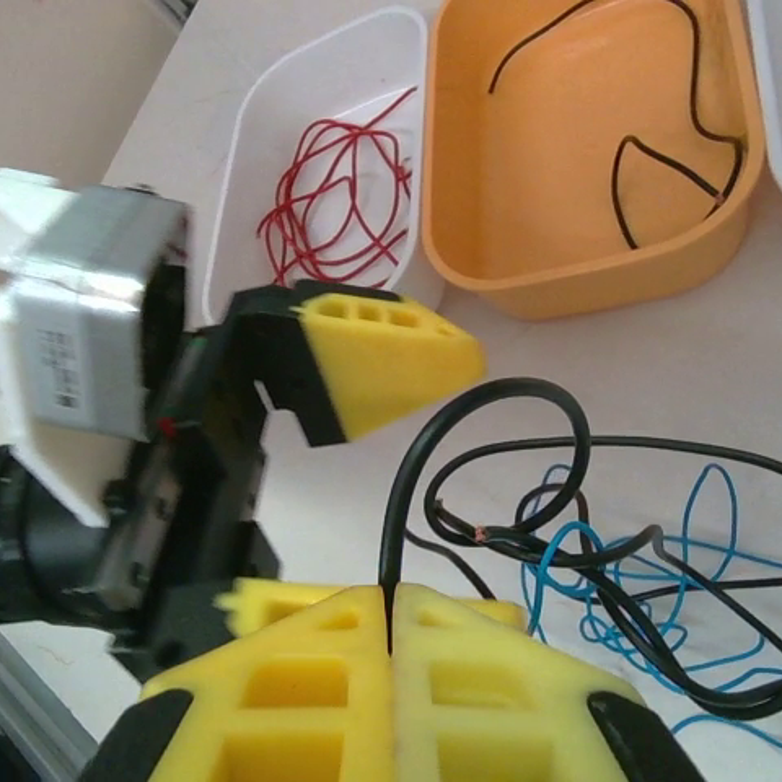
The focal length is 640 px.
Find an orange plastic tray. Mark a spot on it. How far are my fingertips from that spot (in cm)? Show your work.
Where the fingertips would meet: pixel (390, 619), depth: about 9.4 cm
Orange plastic tray: pixel (520, 220), depth: about 39.4 cm
Ahead = object depth - fingertip depth = 39.4 - 9.4 = 30.0 cm
Right of the fingertips: about 8.4 cm
Down from the fingertips: about -13.8 cm
Distance = sqrt(ahead^2 + right^2 + down^2) = sqrt(30.0^2 + 8.4^2 + (-13.8)^2) = 34.1 cm
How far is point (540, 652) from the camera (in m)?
0.071
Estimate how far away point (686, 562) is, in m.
0.288
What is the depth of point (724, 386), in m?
0.305
